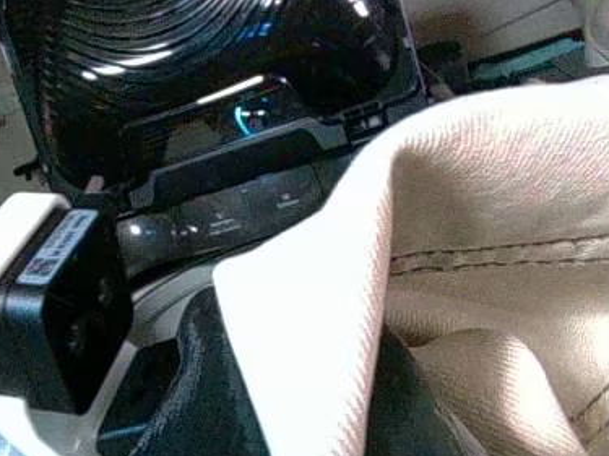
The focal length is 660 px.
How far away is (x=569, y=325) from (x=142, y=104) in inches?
28.46

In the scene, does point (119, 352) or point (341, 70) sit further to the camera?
point (341, 70)

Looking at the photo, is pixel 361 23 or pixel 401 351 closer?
pixel 401 351

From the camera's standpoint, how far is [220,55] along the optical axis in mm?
738

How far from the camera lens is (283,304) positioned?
67mm

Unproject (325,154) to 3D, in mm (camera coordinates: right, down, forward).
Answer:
(22, -84, 767)

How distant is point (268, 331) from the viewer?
2.56 inches

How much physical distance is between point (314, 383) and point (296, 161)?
72.0 cm

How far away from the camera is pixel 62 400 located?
146mm

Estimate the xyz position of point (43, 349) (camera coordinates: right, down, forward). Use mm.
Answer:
(-57, 26, 137)

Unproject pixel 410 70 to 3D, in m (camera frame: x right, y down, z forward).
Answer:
(0.111, -0.169, 0.731)

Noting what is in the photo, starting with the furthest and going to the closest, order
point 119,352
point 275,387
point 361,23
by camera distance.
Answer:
point 361,23, point 119,352, point 275,387

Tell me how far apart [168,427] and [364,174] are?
3.3 cm

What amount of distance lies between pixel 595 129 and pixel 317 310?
4.2 centimetres

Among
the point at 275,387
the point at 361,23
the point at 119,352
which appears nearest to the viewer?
the point at 275,387

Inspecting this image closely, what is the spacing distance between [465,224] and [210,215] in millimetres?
748

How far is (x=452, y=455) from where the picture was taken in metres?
0.06

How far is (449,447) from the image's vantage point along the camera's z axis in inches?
2.47

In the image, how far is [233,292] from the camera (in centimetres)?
7.0

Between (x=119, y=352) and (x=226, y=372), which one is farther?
(x=119, y=352)

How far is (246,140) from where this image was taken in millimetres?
773

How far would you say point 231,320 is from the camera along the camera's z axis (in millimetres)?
67

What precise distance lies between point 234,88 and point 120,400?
62.1cm
